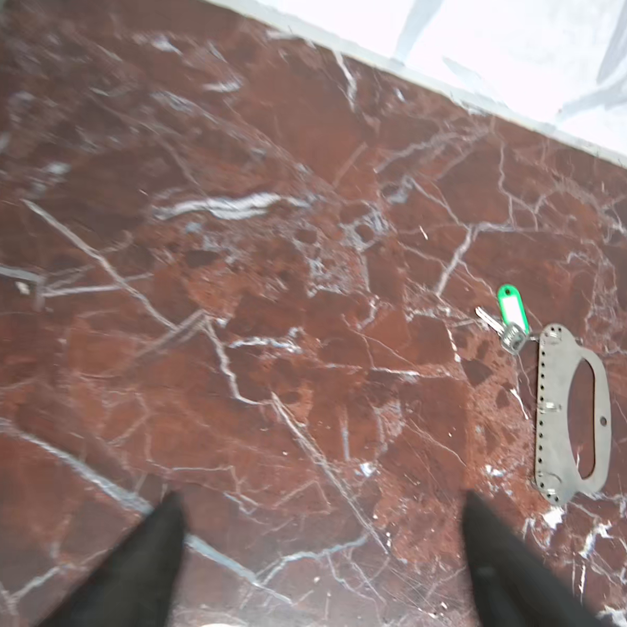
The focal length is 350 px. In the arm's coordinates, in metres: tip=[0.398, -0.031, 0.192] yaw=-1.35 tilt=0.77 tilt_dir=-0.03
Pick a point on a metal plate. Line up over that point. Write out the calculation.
Metal plate: pixel (559, 481)
Spot straight below the gripper: (261, 452)
Offset right in the image: about 0.263 m
Offset up in the image: about -0.030 m
Image right, in the arm's axes = (cos(yaw), sin(yaw)) = (cos(-1.35), sin(-1.35)) = (0.219, -0.976)
Image up, in the arm's axes = (-sin(yaw), cos(yaw)) = (0.976, 0.219)
Move = offset right * image right + offset up * image up = 0.263 * (0.219, -0.976) + (-0.030) * (0.976, 0.219) = (0.028, -0.263) m
Goal = tip + move = (0.398, -0.031) + (0.028, -0.263) = (0.426, -0.294) m
Length of the move = sqrt(0.028^2 + (-0.263)^2) = 0.264 m
Lined up already (within 0.02 m)? 0.264 >= 0.02, so no
